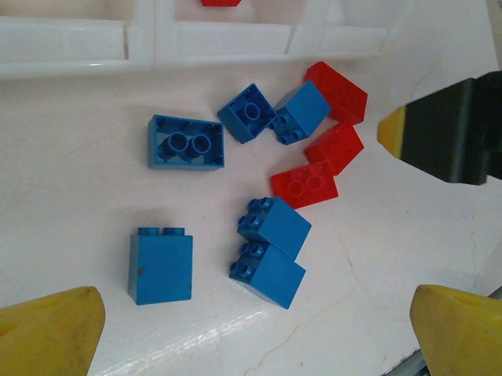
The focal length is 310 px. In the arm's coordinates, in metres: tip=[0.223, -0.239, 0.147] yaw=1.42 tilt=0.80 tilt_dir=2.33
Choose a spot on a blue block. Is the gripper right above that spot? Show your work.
Blue block: pixel (159, 258)
Going straight down, the gripper lands at: (164, 271)
Gap right in the picture ≈ -0.003 m
Gap up in the picture ≈ 0.008 m
Picture right, in the arm's axes = (cos(yaw), sin(yaw)) = (cos(1.42), sin(1.42)) = (0.150, 0.989)
Picture up, in the arm's axes = (-sin(yaw), cos(yaw)) = (-0.989, 0.150)
Move = gap right * picture right + gap up * picture up = -0.003 * (0.150, 0.989) + 0.008 * (-0.989, 0.150) = (-0.008, -0.002) m
New position = tip + move = (0.223, -0.239) + (-0.008, -0.002) = (0.215, -0.241) m
Length of the move = sqrt((-0.008)^2 + (-0.002)^2) = 0.008 m
Lined up (within 0.02 m)? 0.008 < 0.02, so yes
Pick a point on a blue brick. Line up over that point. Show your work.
Blue brick: pixel (272, 222)
Going straight down, the gripper lands at: (164, 271)
Gap right in the picture ≈ 0.075 m
Gap up in the picture ≈ 0.030 m
Picture right, in the arm's axes = (cos(yaw), sin(yaw)) = (cos(1.42), sin(1.42)) = (0.150, 0.989)
Picture up, in the arm's axes = (-sin(yaw), cos(yaw)) = (-0.989, 0.150)
Move = gap right * picture right + gap up * picture up = 0.075 * (0.150, 0.989) + 0.030 * (-0.989, 0.150) = (-0.018, 0.079) m
New position = tip + move = (0.223, -0.239) + (-0.018, 0.079) = (0.205, -0.160) m
Length of the move = sqrt((-0.018)^2 + 0.079^2) = 0.081 m
Already lined up (within 0.02 m)? 0.081 >= 0.02, so no
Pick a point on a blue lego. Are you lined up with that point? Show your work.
Blue lego: pixel (248, 113)
Going straight down, the gripper lands at: (164, 271)
Gap right in the picture ≈ 0.065 m
Gap up in the picture ≈ 0.113 m
Picture right, in the arm's axes = (cos(yaw), sin(yaw)) = (cos(1.42), sin(1.42)) = (0.150, 0.989)
Picture up, in the arm's axes = (-sin(yaw), cos(yaw)) = (-0.989, 0.150)
Move = gap right * picture right + gap up * picture up = 0.065 * (0.150, 0.989) + 0.113 * (-0.989, 0.150) = (-0.102, 0.081) m
New position = tip + move = (0.223, -0.239) + (-0.102, 0.081) = (0.121, -0.158) m
Length of the move = sqrt((-0.102)^2 + 0.081^2) = 0.130 m
Lined up (within 0.02 m)? 0.130 >= 0.02, so no
